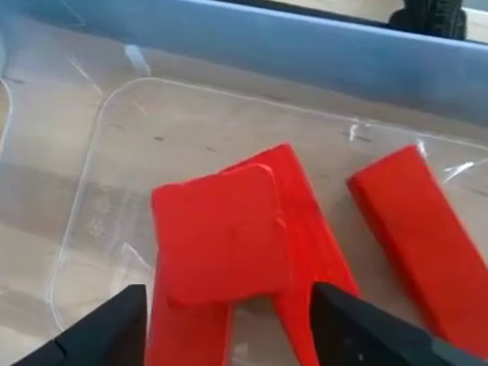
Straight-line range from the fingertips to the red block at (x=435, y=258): 8 centimeters.
